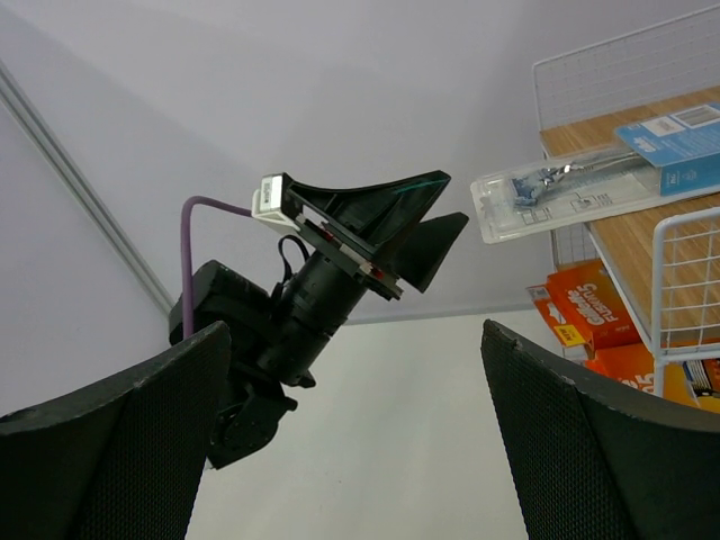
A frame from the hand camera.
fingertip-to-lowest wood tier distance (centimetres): 21
